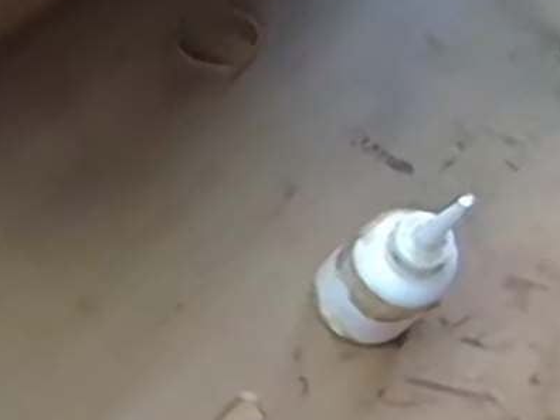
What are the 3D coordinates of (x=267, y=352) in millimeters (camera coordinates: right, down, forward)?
(-9, 89, 618)

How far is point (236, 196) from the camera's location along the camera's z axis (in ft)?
2.099

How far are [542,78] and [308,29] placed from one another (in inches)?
6.11

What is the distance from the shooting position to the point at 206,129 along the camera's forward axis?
64.8 centimetres

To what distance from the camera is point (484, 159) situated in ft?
2.276

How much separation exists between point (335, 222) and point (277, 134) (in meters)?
0.071

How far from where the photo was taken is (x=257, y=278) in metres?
0.628

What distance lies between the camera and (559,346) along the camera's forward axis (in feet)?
2.140

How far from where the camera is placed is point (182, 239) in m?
0.627

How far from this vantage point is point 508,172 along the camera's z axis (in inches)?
27.28

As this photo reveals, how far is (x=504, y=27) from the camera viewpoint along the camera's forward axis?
736mm

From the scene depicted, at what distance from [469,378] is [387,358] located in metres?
0.050

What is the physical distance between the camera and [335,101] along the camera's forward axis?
685 mm

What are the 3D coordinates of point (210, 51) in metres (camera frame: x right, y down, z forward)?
(-0.049, -0.105, 0.672)

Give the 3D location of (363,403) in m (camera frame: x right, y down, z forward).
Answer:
(0.048, 0.119, 0.621)

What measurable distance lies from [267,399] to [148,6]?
0.884 feet
